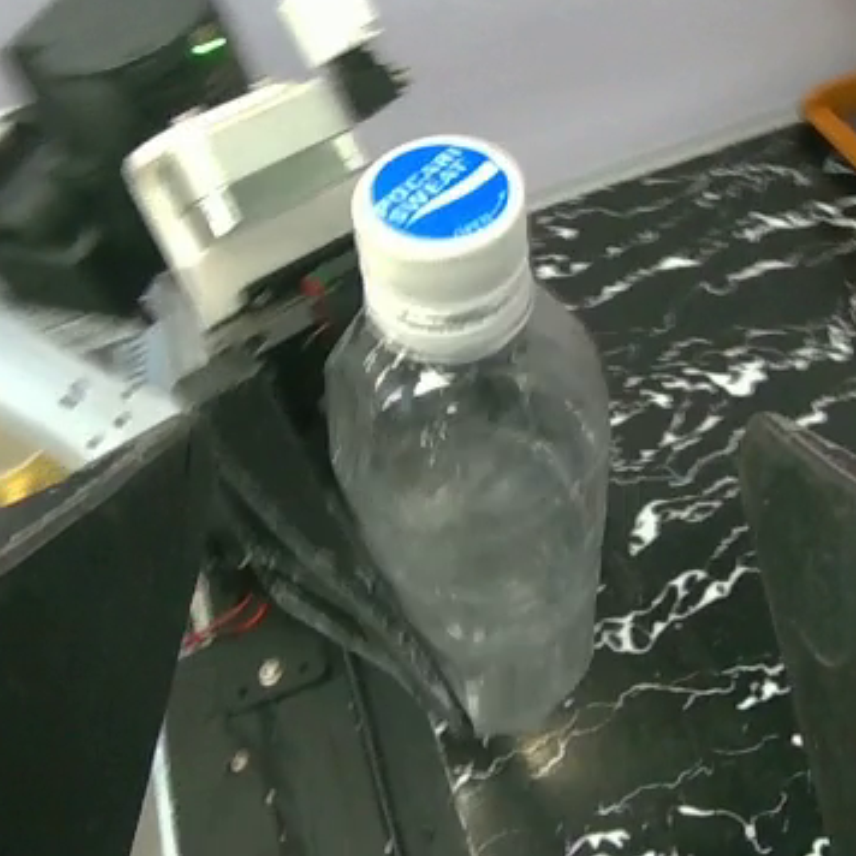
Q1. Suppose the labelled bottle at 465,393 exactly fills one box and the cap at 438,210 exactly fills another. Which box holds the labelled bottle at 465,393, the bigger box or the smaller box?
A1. the bigger box

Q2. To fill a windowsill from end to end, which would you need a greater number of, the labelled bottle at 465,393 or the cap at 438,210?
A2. the cap

